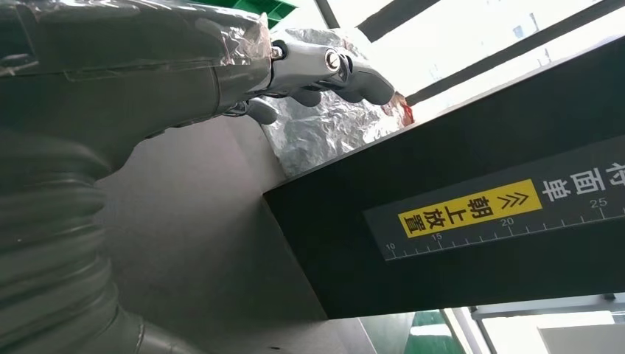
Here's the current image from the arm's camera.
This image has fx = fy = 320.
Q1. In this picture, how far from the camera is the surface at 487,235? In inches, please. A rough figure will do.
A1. 9

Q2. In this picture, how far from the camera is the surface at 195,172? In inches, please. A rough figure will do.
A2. 10

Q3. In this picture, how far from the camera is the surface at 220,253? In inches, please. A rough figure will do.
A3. 10

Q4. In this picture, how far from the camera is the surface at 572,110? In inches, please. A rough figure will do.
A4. 7

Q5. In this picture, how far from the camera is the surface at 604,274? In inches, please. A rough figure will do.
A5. 8

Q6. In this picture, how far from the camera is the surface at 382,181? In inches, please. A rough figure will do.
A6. 10

